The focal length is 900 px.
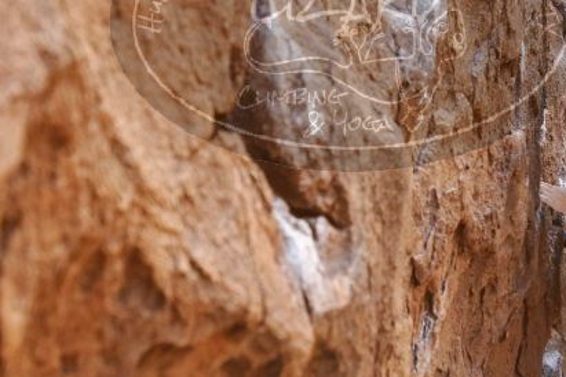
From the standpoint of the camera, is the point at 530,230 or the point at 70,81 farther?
the point at 530,230

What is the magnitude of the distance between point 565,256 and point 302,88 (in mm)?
1927

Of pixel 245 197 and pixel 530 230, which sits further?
pixel 530 230

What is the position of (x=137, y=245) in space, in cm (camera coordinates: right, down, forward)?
(-18, 7, 112)

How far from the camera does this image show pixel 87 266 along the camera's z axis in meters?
1.09

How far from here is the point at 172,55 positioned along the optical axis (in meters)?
1.30

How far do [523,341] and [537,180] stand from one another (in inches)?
20.5

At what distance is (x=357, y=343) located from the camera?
4.97 feet

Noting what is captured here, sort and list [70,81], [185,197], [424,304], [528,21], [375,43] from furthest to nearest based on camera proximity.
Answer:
[528,21] > [424,304] > [375,43] > [185,197] > [70,81]

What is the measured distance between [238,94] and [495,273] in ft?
4.29

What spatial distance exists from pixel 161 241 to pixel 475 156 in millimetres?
1269

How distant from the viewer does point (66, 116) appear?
1.02 metres

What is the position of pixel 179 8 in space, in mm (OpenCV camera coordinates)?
(-149, -261, 1320)

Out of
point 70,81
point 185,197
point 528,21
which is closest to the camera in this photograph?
point 70,81

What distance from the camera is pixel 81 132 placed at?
1048 millimetres

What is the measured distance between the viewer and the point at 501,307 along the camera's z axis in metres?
2.59

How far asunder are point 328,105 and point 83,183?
0.59m

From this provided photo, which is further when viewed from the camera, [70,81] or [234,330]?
[234,330]

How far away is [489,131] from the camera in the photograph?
2.37 meters

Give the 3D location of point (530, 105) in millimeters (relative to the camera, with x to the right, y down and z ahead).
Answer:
(743, -250, 2657)

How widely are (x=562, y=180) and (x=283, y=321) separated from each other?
1.89m

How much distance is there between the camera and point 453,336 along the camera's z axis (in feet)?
7.54

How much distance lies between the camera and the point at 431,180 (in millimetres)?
1981
